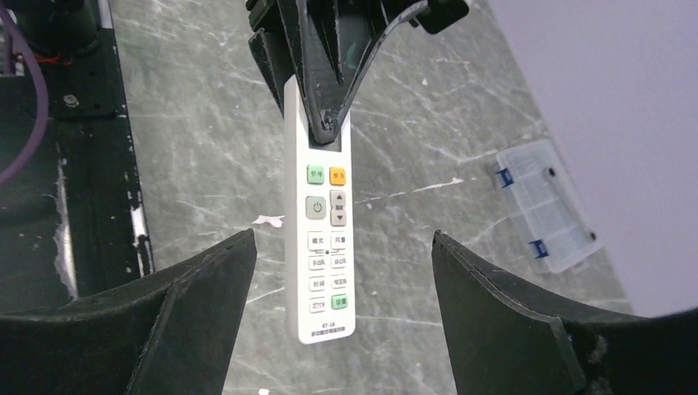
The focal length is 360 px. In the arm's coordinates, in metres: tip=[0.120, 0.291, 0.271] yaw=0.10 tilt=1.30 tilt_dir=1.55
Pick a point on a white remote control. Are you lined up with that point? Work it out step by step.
White remote control: pixel (318, 221)
Going straight down, the gripper lands at: (310, 263)
Gap right in the image ≈ 0.002 m
Gap up in the image ≈ 0.022 m
Image right, in the arm's axes = (cos(yaw), sin(yaw)) = (cos(0.10), sin(0.10)) = (0.995, 0.100)
Image up, in the arm's axes = (-sin(yaw), cos(yaw)) = (-0.100, 0.995)
Move = gap right * image right + gap up * image up = 0.002 * (0.995, 0.100) + 0.022 * (-0.100, 0.995) = (0.000, 0.022) m
Target = tip + move = (0.120, 0.291) + (0.000, 0.022) = (0.120, 0.313) m
Distance to move = sqrt(0.000^2 + 0.022^2) = 0.022 m
Lined up (within 0.02 m)? 0.022 >= 0.02, so no
